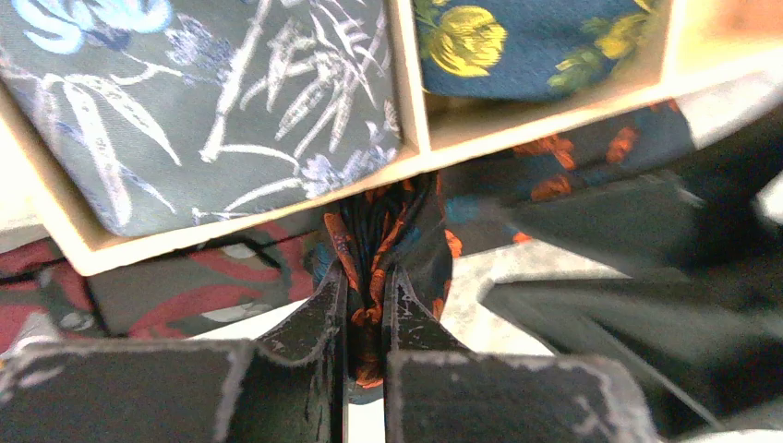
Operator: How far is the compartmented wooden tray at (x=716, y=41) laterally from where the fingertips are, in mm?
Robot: Right: 177 mm
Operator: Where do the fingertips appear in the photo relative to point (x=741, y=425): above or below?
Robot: Above
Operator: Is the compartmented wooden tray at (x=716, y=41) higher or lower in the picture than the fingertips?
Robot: Higher
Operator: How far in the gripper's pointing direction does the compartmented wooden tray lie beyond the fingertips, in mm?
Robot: 127 mm
